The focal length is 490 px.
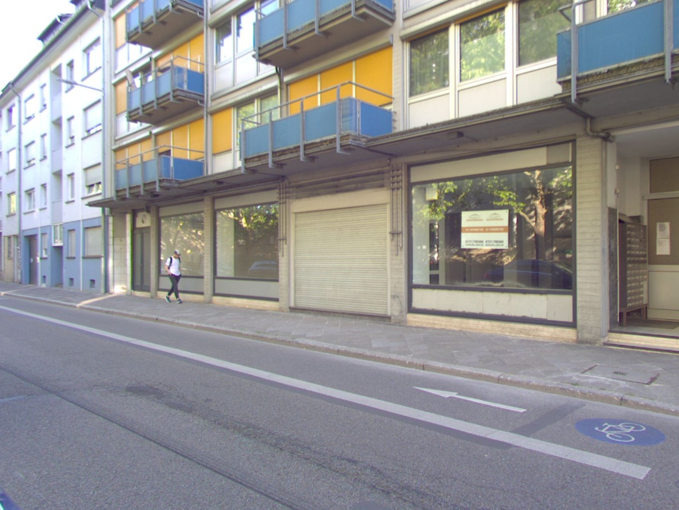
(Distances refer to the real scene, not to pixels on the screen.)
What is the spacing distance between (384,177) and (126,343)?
20.0 ft

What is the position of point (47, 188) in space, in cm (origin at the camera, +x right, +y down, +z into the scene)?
(-1620, -360, 2901)

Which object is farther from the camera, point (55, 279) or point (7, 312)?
point (55, 279)

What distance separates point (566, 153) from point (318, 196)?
625 cm

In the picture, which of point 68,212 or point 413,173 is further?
point 68,212

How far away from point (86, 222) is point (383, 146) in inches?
769

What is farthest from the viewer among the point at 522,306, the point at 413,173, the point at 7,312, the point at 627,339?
the point at 7,312

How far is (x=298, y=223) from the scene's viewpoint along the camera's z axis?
13075 millimetres

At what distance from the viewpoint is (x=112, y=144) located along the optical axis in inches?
869

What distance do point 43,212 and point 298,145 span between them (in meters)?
24.9

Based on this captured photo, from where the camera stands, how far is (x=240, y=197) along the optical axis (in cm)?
1507

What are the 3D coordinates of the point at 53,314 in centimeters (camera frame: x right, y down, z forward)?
(-887, 181, 1622)

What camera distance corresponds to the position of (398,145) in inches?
375

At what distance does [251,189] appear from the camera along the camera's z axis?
14483 millimetres

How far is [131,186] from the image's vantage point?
56.1 feet

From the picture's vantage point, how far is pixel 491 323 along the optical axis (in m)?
8.91

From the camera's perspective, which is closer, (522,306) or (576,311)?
(576,311)

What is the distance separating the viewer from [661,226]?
29.2ft

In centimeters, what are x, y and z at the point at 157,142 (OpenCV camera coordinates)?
(-674, -410, 1905)

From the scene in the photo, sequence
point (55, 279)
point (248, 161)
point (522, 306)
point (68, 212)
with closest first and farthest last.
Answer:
point (522, 306), point (248, 161), point (68, 212), point (55, 279)

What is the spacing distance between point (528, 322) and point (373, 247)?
3.92 m

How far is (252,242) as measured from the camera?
22002 millimetres

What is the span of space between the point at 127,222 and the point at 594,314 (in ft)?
65.8
